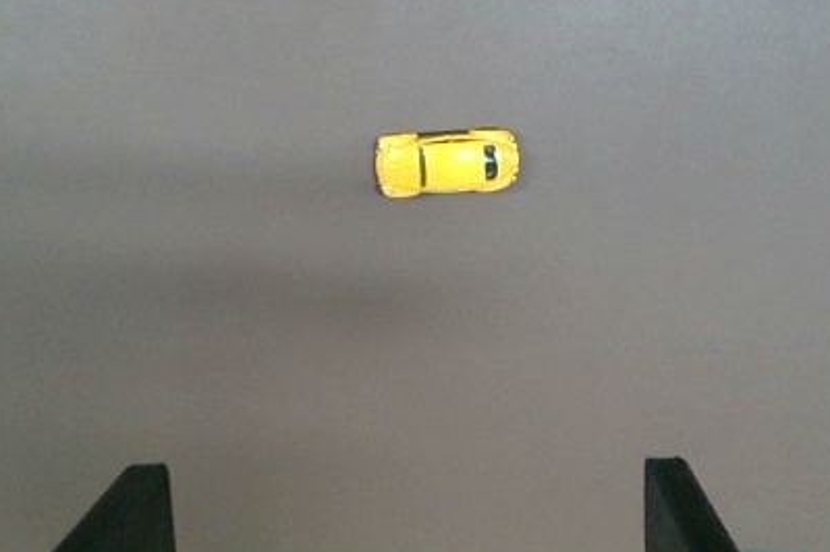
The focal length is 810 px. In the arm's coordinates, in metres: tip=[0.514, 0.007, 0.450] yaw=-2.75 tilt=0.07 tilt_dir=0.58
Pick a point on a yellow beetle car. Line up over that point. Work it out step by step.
Yellow beetle car: pixel (465, 160)
Where the gripper would land: (484, 186)
Gap right in the picture: about -0.014 m
Gap up in the picture: about 0.020 m
Picture right, in the arm's axes = (cos(yaw), sin(yaw)) = (cos(-2.75), sin(-2.75)) = (-0.924, -0.382)
Picture up, in the arm's axes = (-sin(yaw), cos(yaw)) = (0.382, -0.924)
Move = gap right * picture right + gap up * picture up = -0.014 * (-0.924, -0.382) + 0.020 * (0.382, -0.924) = (0.021, -0.013) m
Goal = tip + move = (0.514, 0.007) + (0.021, -0.013) = (0.535, -0.006) m
Length of the move = sqrt(0.021^2 + (-0.013)^2) = 0.025 m
Lined up to begin with (within 0.02 m)? 0.025 >= 0.02, so no
